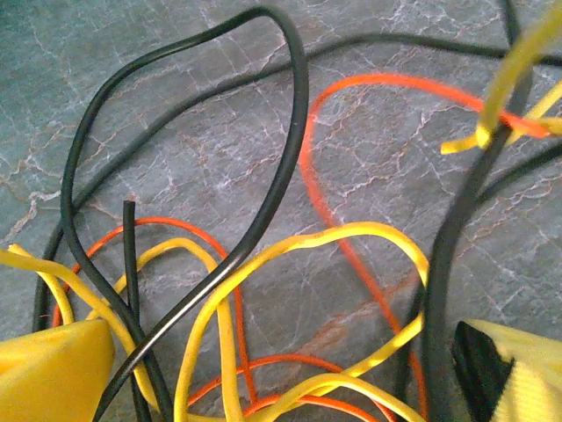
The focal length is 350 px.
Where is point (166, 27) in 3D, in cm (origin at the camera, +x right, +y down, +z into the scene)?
(-4.3, -7.2, 13.3)

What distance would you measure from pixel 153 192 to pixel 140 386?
0.06 m

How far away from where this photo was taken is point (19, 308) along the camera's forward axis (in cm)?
11.0

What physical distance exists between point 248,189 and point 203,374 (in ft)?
0.19

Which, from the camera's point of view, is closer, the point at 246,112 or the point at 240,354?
the point at 240,354

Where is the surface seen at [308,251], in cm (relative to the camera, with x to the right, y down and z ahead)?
(1.0, 1.2, 10.6)

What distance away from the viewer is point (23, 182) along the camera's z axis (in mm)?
122

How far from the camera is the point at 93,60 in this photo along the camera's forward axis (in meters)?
0.13

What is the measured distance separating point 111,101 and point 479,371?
5.62 inches

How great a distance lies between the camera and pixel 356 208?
4.23 inches

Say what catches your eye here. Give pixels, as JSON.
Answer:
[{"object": "cables", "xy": [352, 230]}]

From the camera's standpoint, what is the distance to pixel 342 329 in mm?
99

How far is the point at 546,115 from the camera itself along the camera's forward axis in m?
0.11

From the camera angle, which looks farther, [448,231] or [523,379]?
[448,231]

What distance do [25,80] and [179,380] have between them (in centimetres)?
12.7

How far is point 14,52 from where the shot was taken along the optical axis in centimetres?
13.8

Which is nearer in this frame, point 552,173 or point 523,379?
point 523,379

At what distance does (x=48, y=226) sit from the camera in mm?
116
